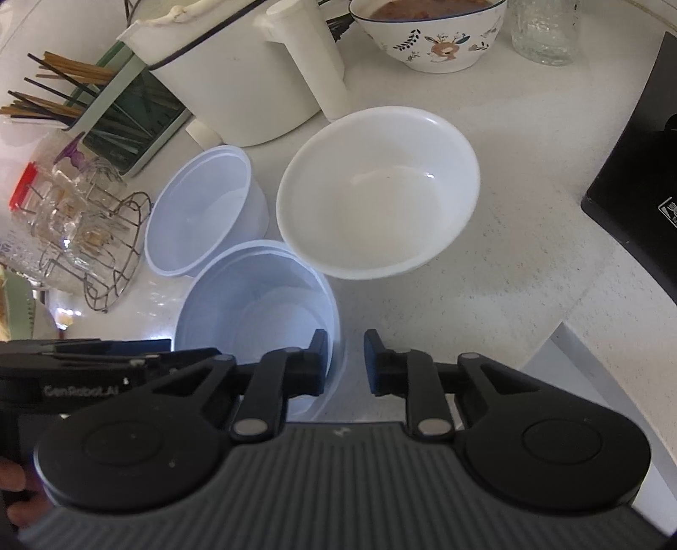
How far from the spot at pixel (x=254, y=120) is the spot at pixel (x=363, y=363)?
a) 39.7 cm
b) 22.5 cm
b
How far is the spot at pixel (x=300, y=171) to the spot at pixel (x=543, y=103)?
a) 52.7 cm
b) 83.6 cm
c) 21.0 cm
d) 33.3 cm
c
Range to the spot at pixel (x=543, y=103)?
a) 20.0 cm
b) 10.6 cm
a
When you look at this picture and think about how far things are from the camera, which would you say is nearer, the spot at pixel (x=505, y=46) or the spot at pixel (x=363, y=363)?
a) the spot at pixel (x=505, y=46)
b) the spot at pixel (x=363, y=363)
b
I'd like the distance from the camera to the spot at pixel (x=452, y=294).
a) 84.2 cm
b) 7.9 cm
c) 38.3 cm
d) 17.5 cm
d
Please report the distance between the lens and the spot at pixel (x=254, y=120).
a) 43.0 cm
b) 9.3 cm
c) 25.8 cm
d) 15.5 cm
c
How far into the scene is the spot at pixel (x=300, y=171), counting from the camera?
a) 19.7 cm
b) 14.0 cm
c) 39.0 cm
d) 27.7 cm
a
